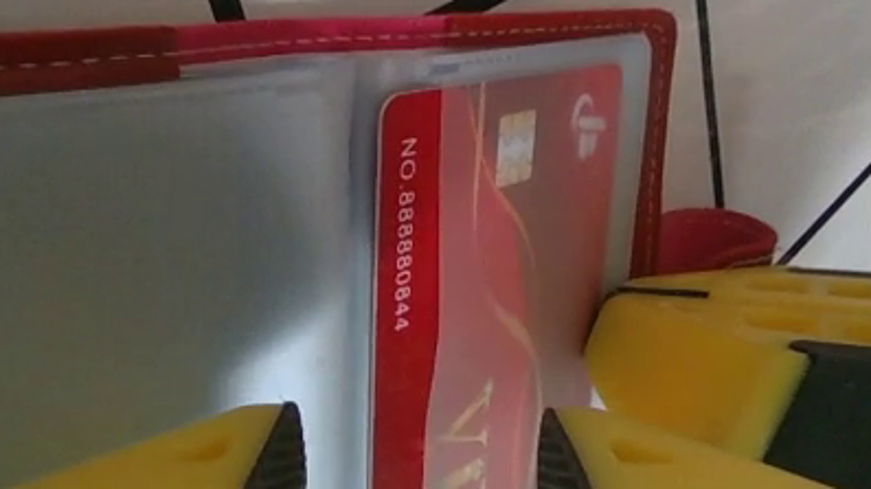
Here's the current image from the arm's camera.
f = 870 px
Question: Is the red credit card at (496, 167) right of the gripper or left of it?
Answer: right

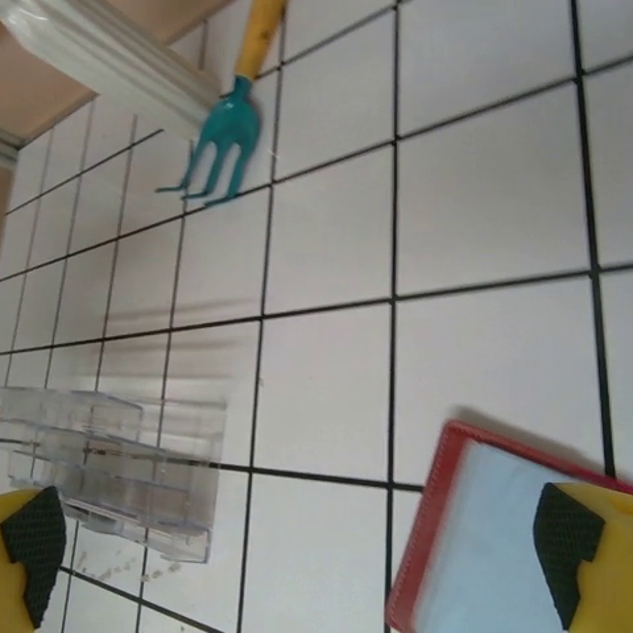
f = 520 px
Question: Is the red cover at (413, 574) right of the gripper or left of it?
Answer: right

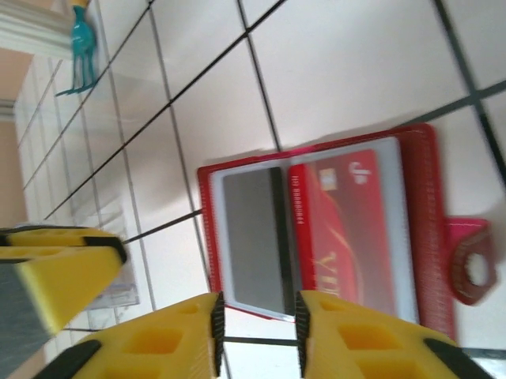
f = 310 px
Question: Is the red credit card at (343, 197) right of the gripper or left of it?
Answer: right

